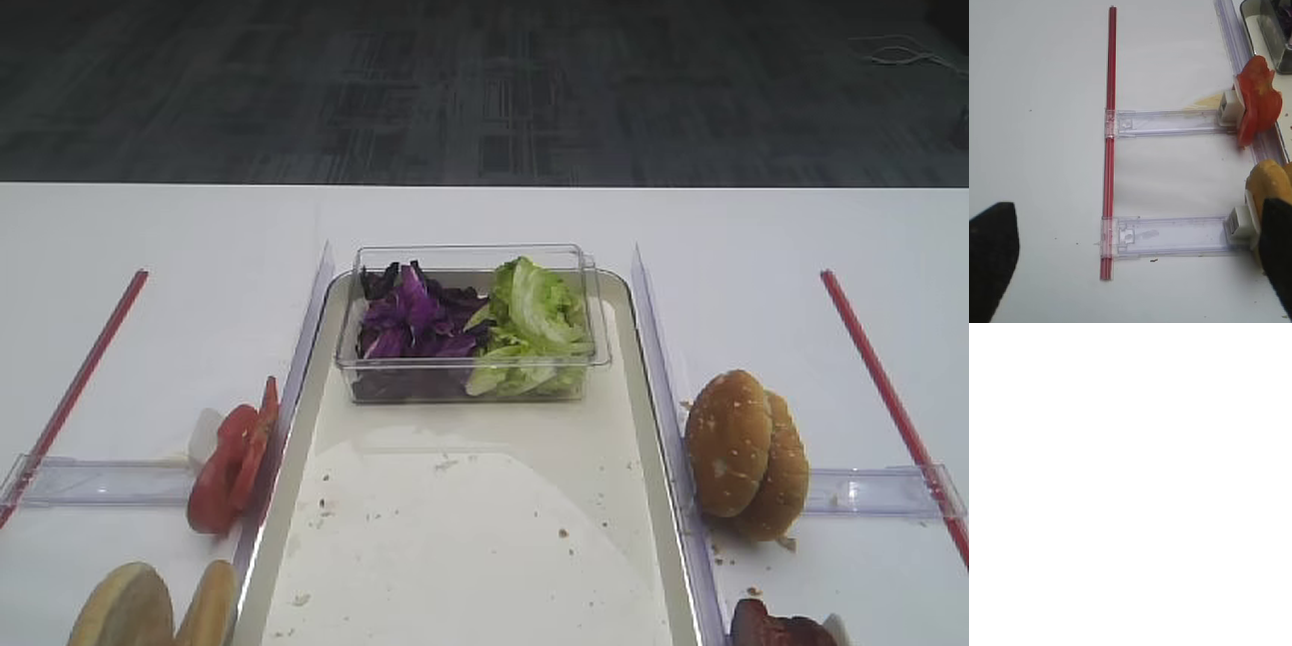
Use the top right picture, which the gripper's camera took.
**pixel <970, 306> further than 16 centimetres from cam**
no

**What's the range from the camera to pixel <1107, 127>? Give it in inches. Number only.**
15.9

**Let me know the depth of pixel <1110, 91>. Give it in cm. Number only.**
43.2

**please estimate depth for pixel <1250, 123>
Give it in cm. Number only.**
34.0

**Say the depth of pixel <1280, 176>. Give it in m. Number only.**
0.255

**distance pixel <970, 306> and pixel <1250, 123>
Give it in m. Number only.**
0.305

